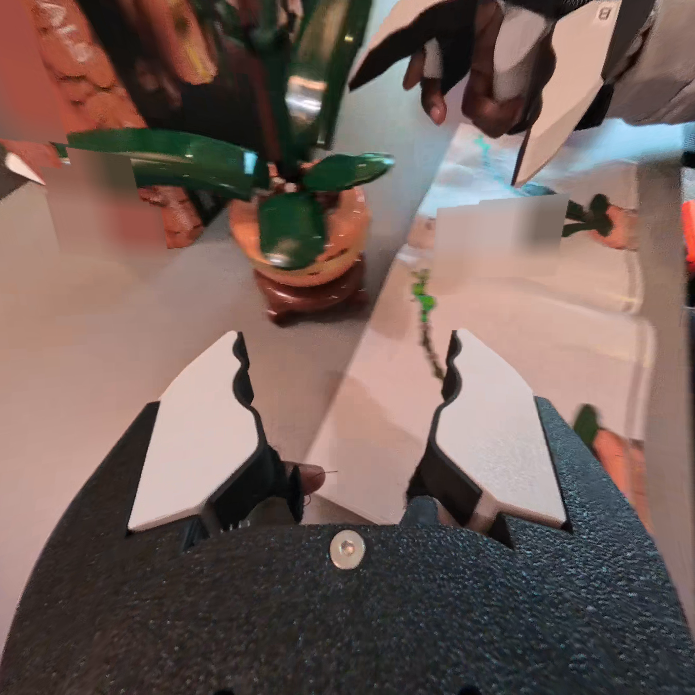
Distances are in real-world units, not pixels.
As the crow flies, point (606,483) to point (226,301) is 22 cm.
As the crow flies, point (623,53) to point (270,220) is 18 cm.
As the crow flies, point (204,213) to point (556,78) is 25 cm.
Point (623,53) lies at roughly 14 cm from the camera.
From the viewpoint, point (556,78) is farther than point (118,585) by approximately 9 cm.
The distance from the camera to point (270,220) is 14 cm.
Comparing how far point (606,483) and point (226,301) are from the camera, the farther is point (226,301).
